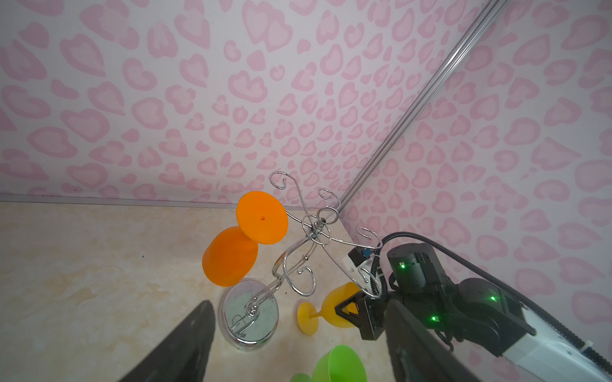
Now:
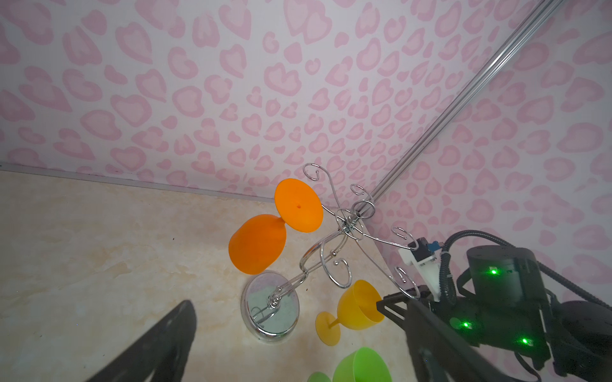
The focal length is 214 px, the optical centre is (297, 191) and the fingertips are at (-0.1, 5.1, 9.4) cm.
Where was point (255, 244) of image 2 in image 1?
[227, 257]
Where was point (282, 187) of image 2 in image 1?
[244, 201]
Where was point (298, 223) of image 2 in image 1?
[261, 237]
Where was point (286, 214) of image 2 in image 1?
[248, 229]
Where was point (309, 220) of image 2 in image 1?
[271, 232]
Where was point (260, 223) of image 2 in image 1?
[230, 236]
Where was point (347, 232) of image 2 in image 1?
[314, 238]
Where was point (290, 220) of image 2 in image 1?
[253, 234]
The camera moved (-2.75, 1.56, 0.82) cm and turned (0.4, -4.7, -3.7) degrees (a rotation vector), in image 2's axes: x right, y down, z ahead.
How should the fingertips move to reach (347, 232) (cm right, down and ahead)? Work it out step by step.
In image 1: (314, 238)
Lens distortion: small
With the camera's turn undone = (314, 238) rotated by (-0.4, 4.7, 3.7) degrees = (329, 242)
Disparity in x = 329 - 347 = -18 px
Pixels from centre = 329 - 297 = 32 px
Depth = (focal length * move right - pixels from centre * move ahead) / disparity = (214 * (-2.75) - 32 * 0.82) / (-18) = (-588.5 - 26.24) / (-18) = -614.74 / (-18) = 34.2 cm
Right of the camera: about 7.9 cm
Down from the camera: about 6.1 cm
Offset = (right, down, depth) - fingertips = (7.9, 6.1, 34.2) - (-0.1, 5.1, 9.4) = (8.0, 1.0, 24.8) cm
Would the fingertips close on that exact spot? no
